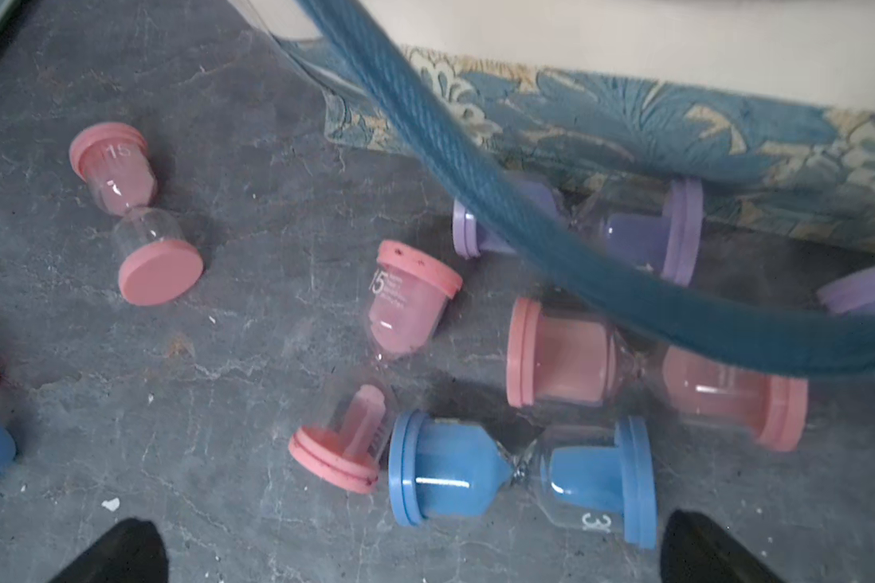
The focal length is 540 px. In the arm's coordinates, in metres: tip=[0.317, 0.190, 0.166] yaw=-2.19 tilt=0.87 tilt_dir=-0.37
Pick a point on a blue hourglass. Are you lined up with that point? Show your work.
Blue hourglass: pixel (519, 479)
Spot straight below the gripper: (516, 494)
Offset right in the picture ≈ 0.002 m
Offset up in the picture ≈ 0.006 m
Picture right, in the arm's axes = (cos(yaw), sin(yaw)) = (cos(-2.19), sin(-2.19)) = (-0.580, -0.814)
Picture up, in the arm's axes = (-sin(yaw), cos(yaw)) = (0.814, -0.580)
Move = offset right × picture right + offset up × picture up = 0.002 × (-0.580, -0.814) + 0.006 × (0.814, -0.580) = (0.004, -0.005) m
New position = tip + move = (0.317, 0.190) + (0.004, -0.005) = (0.321, 0.185) m
Length of the move = √(0.004² + (-0.005)²) = 0.006 m
Lined up (within 0.02 m)? 0.006 < 0.02, so yes
